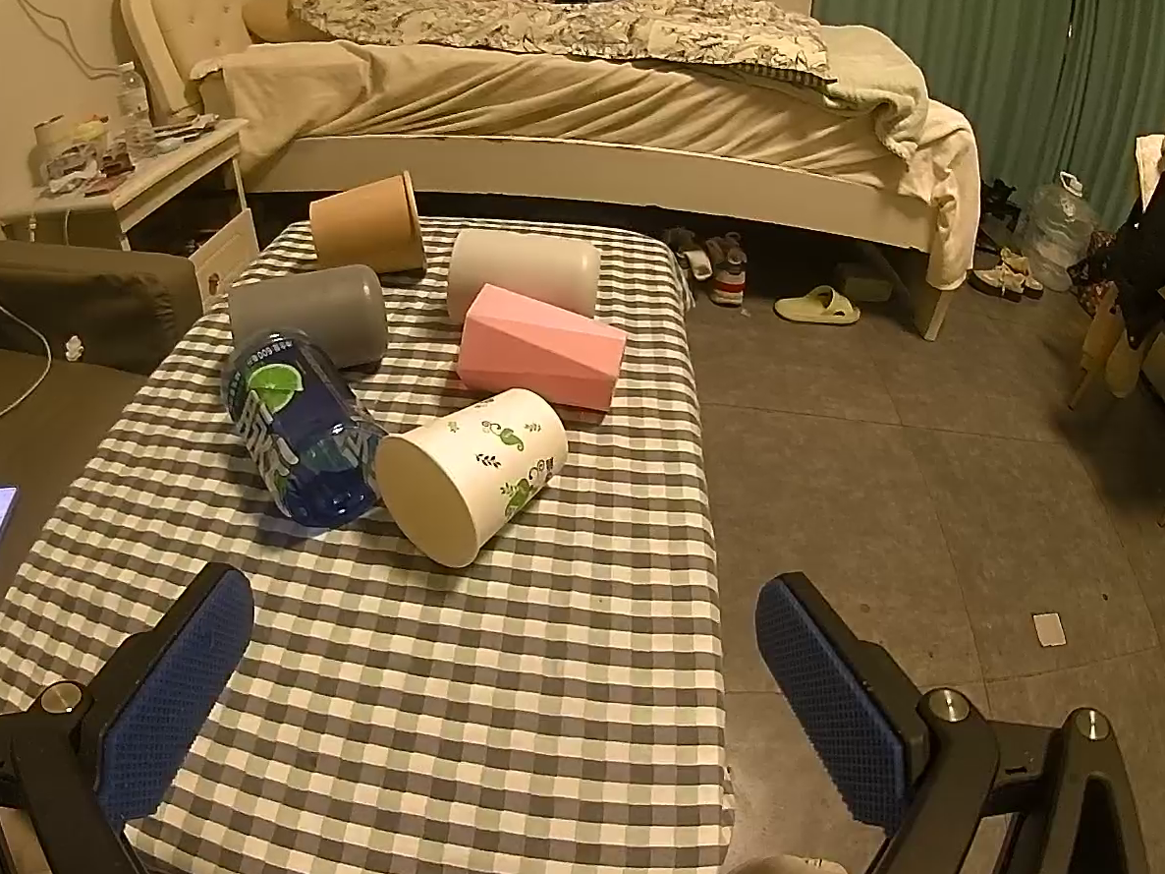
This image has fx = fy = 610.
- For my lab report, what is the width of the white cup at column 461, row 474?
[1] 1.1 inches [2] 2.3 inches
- 2
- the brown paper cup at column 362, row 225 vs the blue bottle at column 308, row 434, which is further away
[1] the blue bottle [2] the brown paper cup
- 2
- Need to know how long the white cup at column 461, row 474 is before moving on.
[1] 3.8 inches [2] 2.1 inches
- 1
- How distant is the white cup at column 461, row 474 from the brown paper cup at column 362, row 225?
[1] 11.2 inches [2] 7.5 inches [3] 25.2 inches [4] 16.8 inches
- 1
